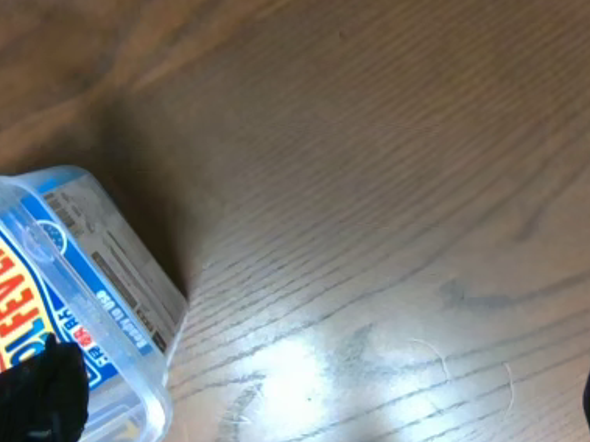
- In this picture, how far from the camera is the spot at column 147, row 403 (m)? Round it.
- It's roughly 0.21 meters from the lens.
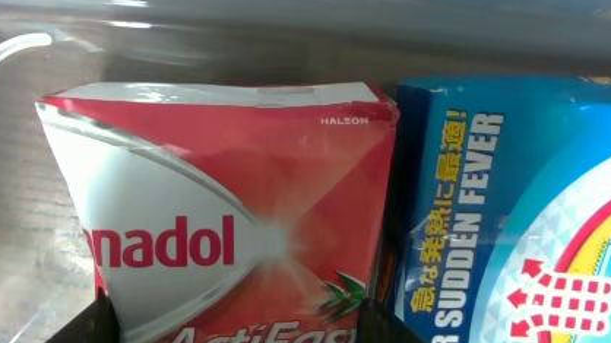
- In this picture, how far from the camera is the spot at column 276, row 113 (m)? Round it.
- It's roughly 0.09 meters from the lens.
